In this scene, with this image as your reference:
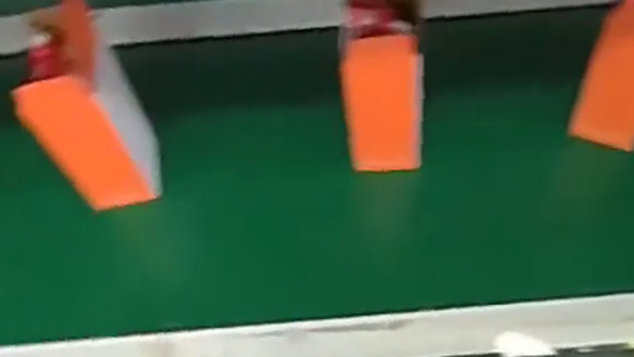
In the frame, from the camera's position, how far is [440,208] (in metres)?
0.868

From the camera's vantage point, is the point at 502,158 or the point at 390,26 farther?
the point at 502,158

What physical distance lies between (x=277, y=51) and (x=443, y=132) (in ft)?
0.633

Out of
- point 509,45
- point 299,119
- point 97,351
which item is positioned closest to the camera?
point 97,351

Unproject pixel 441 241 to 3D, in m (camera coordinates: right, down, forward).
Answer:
(0.128, 0.065, 0.868)

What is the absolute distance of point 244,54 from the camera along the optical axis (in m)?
0.890

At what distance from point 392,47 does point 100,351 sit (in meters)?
0.353

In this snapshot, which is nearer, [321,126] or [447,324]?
[447,324]

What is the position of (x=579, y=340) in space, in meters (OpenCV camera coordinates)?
(0.214, 0.132, 0.685)

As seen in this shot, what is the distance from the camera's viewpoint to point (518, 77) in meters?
0.823

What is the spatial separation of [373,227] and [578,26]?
0.952 feet

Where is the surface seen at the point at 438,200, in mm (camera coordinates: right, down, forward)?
(126, 23, 868)

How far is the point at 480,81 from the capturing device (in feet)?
2.745

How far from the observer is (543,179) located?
2.742 feet

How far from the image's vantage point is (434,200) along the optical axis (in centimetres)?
86.9

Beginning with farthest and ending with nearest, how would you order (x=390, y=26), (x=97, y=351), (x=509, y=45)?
(x=509, y=45), (x=97, y=351), (x=390, y=26)

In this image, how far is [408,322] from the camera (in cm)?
67.6

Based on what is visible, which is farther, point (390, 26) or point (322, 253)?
point (322, 253)

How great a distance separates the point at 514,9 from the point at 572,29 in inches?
2.32

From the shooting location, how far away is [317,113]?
2.940 ft

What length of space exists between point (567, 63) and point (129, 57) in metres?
0.438

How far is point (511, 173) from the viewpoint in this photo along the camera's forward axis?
840mm

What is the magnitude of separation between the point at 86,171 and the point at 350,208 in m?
0.297
